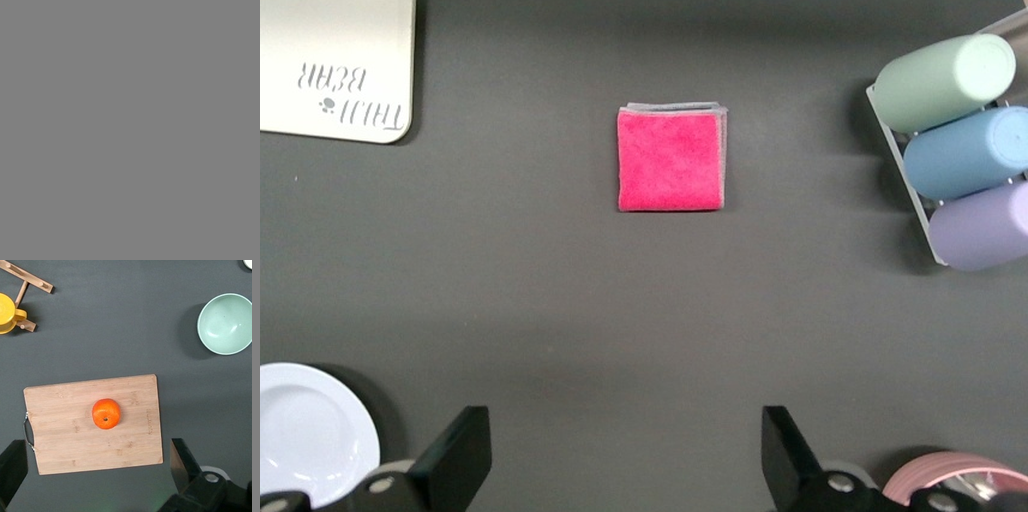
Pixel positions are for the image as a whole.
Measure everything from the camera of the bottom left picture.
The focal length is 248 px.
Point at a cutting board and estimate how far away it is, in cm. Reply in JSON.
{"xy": [65, 439], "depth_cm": 64.0}
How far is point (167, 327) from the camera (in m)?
0.600
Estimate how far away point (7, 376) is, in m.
0.623
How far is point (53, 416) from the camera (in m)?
0.629
